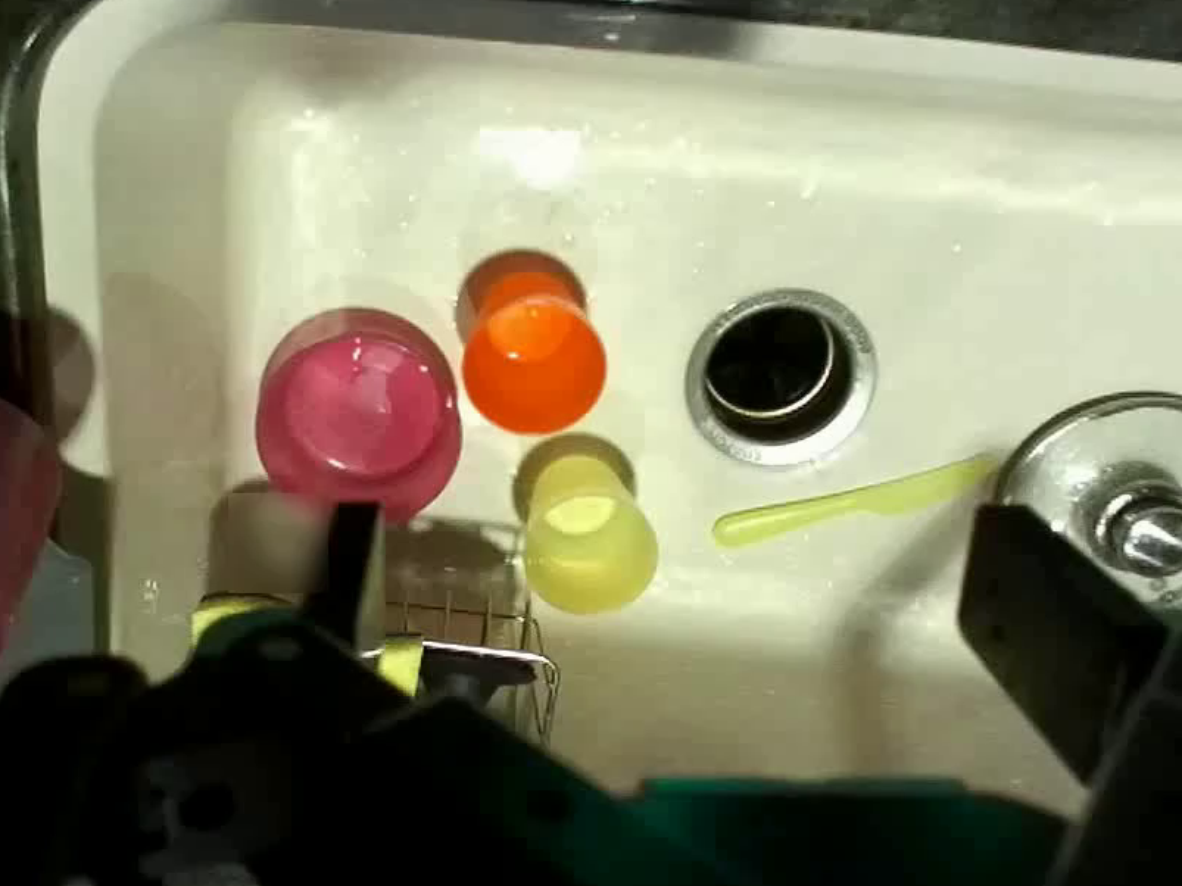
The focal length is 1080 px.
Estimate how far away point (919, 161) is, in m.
0.59
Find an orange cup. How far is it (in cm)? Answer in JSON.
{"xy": [533, 362], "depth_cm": 58.0}
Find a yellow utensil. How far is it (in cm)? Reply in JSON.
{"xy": [855, 504], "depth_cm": 68.0}
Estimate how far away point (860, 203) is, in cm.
60.3
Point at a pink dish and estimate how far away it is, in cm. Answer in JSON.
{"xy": [359, 405], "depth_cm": 65.9}
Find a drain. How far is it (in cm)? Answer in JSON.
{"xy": [780, 377], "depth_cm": 66.9}
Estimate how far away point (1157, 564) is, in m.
0.65
